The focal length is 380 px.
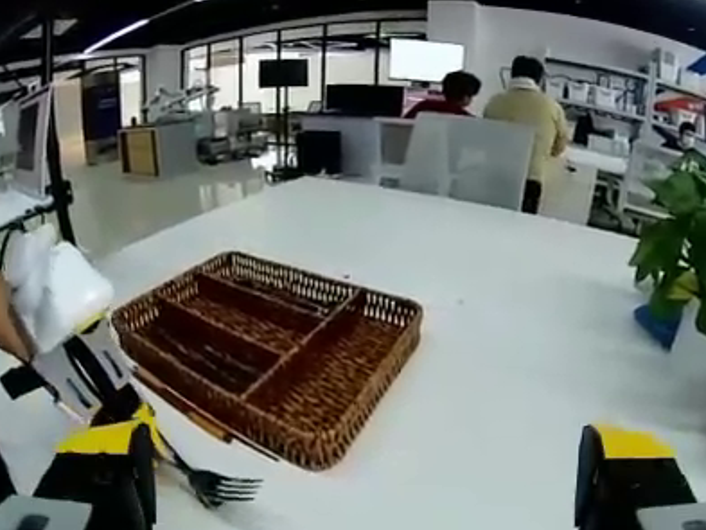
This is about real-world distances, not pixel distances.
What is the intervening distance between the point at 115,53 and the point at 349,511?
7637 millimetres

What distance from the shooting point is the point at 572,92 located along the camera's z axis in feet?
13.042

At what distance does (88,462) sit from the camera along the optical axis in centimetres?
6.7

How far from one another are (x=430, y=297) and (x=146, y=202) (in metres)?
4.167

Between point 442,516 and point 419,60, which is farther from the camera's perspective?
point 419,60

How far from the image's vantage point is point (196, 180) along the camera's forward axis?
471.8 centimetres

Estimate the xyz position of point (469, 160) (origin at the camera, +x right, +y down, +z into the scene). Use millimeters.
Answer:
(400, -358, 1228)

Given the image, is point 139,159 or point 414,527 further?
point 139,159

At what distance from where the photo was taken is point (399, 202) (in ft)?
3.891

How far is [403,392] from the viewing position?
423mm

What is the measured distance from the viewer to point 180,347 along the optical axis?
0.463m

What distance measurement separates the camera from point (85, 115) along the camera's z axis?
504.1cm

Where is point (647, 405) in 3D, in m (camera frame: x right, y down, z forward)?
(0.389, 0.188, 0.365)

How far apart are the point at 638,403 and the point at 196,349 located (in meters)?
0.592

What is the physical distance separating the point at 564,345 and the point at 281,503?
453 mm

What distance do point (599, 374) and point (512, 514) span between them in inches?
10.82

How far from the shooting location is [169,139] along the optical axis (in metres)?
4.691

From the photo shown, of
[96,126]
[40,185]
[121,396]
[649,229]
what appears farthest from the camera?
[96,126]

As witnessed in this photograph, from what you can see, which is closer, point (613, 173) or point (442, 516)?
point (442, 516)

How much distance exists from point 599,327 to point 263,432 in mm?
552

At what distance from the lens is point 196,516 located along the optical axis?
257 mm

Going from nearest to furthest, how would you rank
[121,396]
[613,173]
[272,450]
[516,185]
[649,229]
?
1. [121,396]
2. [272,450]
3. [649,229]
4. [516,185]
5. [613,173]

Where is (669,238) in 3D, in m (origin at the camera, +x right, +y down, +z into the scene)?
(0.423, -0.035, 0.378)
